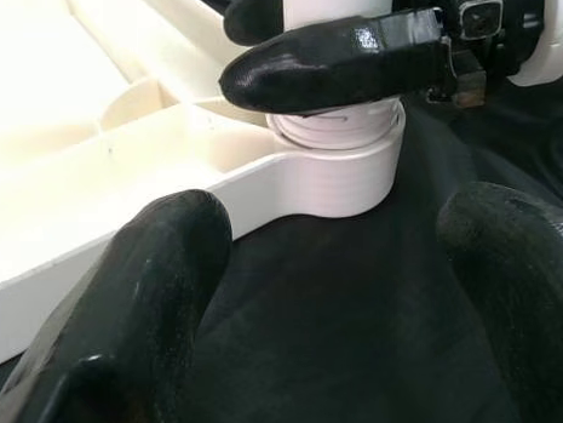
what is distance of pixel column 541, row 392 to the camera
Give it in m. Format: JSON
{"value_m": 0.066}
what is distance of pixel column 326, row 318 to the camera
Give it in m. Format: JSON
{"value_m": 0.140}
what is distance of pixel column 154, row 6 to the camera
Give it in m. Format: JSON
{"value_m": 0.247}
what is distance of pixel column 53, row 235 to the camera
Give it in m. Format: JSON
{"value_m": 0.144}
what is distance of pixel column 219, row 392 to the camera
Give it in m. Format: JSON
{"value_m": 0.125}
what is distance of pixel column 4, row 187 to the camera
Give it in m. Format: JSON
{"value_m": 0.128}
